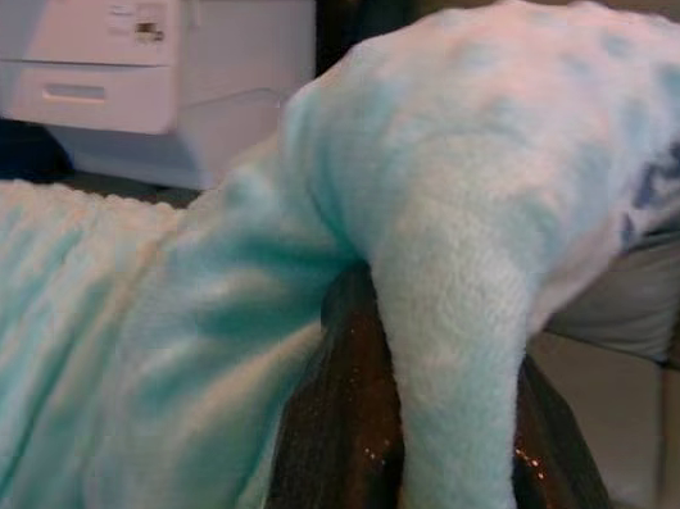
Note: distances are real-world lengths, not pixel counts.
### Any idea how far pixel <110, 459> is from pixel <9, 427>?
1.7 in

### Pixel <9, 427> — depth?
5.0 in

### Estimate depth: pixel <394, 490>.
2.4 in

